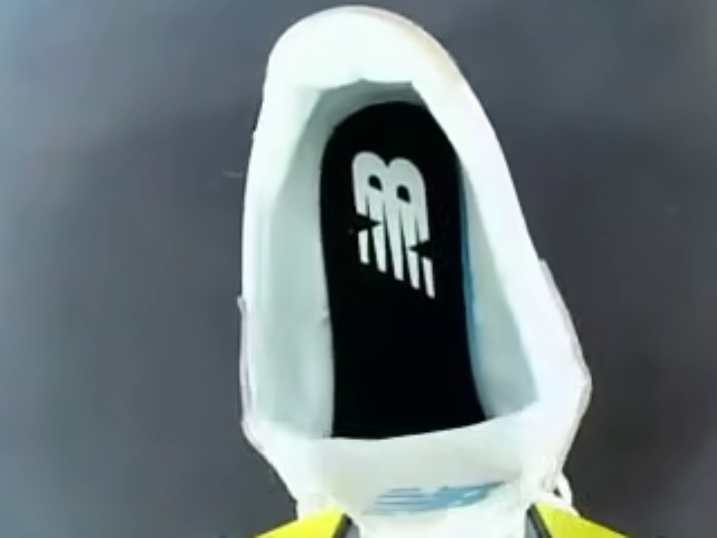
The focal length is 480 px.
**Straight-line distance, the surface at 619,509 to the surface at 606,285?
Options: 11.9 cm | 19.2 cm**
11.9 cm

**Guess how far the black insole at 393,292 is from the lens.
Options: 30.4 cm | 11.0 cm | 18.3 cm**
18.3 cm

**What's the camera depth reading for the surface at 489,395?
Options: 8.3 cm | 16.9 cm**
16.9 cm

